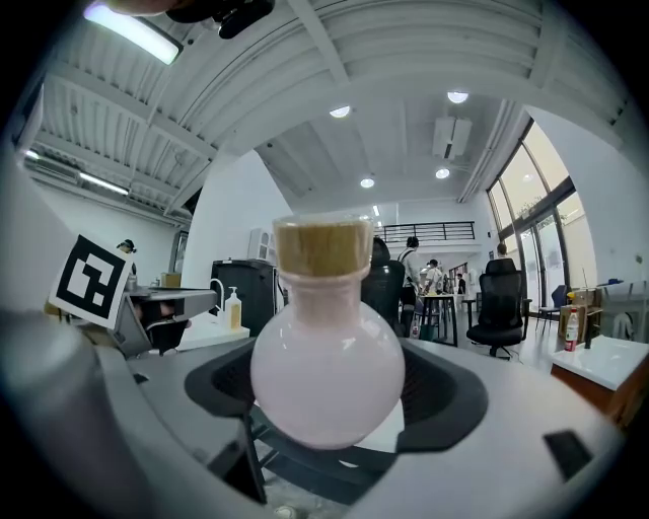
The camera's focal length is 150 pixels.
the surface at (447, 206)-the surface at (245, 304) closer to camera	the surface at (245, 304)
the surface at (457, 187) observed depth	5.2 metres
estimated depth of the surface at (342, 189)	6.9 metres
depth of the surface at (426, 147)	4.1 metres
